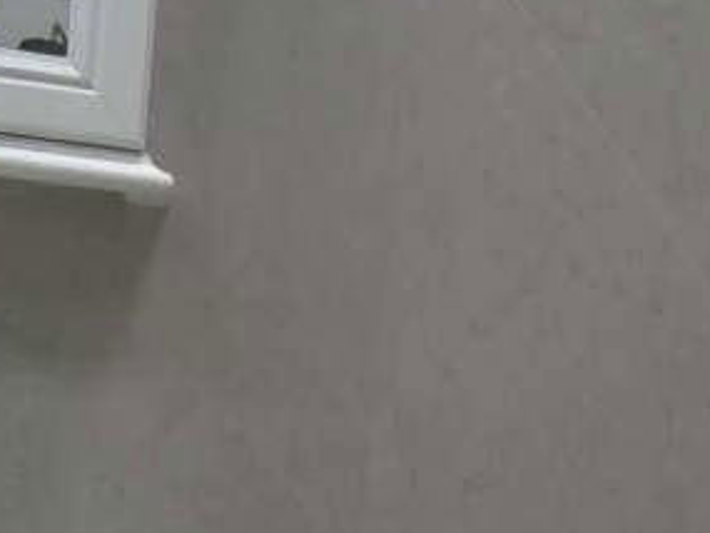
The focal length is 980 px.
Query: Depth to the spot at (362, 449), please. Measure in m.
Result: In camera coordinates, the spot at (362, 449) has a depth of 0.675m.
Query: How far is it from the spot at (285, 464) over to the spot at (340, 439)? Measure in m.
Result: The vector from the spot at (285, 464) to the spot at (340, 439) has a length of 0.041m.
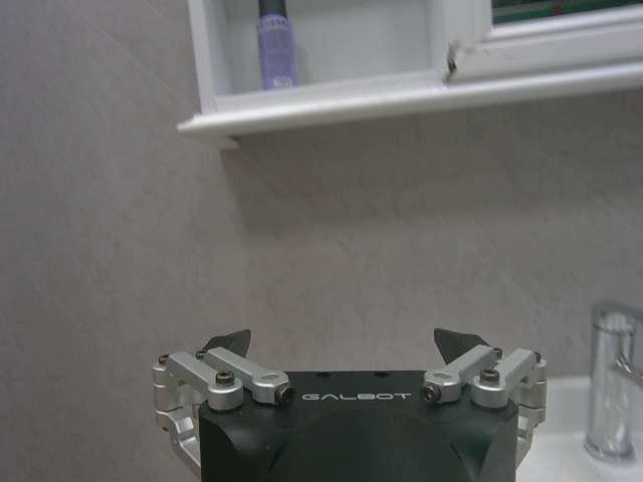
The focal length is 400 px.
Query: Depth to the spot at (617, 289), please. Measure in m.
Result: In camera coordinates, the spot at (617, 289) has a depth of 0.526m.
Query: How far is it from the spot at (516, 73) over to the spot at (27, 435)? Measure in m.
Result: The vector from the spot at (516, 73) to the spot at (27, 435) has a length of 0.843m.
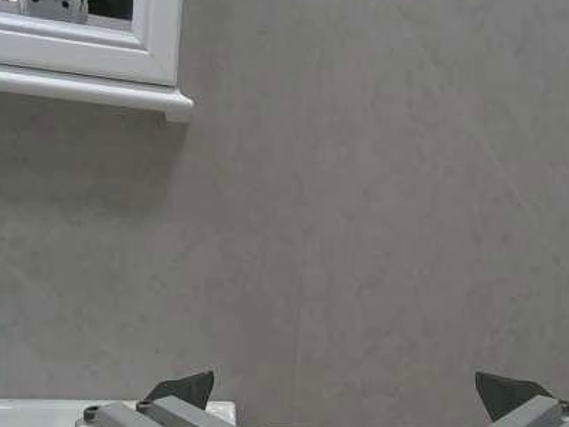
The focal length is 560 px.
Query: Depth to the spot at (54, 38), please. Measure in m.
Result: In camera coordinates, the spot at (54, 38) has a depth of 0.536m.
Query: How far is it from the spot at (327, 163) over to the spot at (126, 287)? Measure in m.
Result: The vector from the spot at (327, 163) to the spot at (126, 287) has a length of 0.280m.
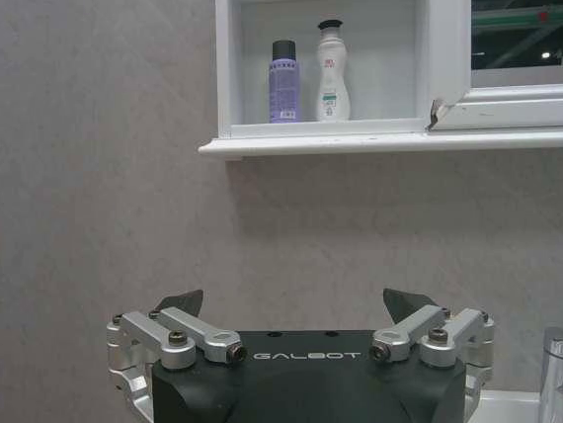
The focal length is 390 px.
Query: Depth to the spot at (443, 181), please. Measure in m.
Result: In camera coordinates, the spot at (443, 181) has a depth of 0.597m.
Query: How far is it from the spot at (151, 195) over to the spot at (130, 174)? Measure in m.
Result: The vector from the spot at (151, 195) to the spot at (130, 174) has a length of 0.050m.
